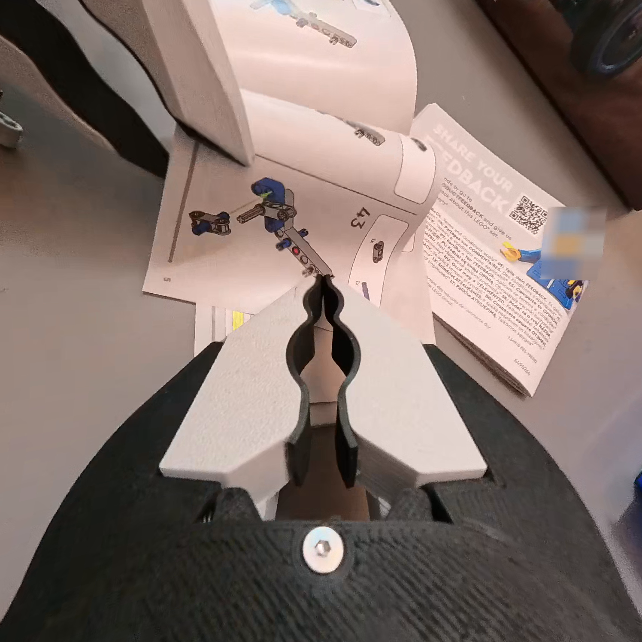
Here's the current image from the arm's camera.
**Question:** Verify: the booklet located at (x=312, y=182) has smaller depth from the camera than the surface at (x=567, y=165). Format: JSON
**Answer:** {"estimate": true}

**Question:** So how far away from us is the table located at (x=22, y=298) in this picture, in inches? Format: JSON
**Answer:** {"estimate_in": 4.9}

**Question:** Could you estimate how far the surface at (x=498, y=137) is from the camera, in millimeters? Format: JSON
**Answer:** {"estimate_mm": 206}

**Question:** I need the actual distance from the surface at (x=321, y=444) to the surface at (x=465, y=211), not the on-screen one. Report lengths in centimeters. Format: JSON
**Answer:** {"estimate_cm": 14.0}

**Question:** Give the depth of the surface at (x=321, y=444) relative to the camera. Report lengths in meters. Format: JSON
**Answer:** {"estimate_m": 0.141}

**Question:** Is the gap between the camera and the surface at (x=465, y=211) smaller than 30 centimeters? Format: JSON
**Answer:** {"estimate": true}

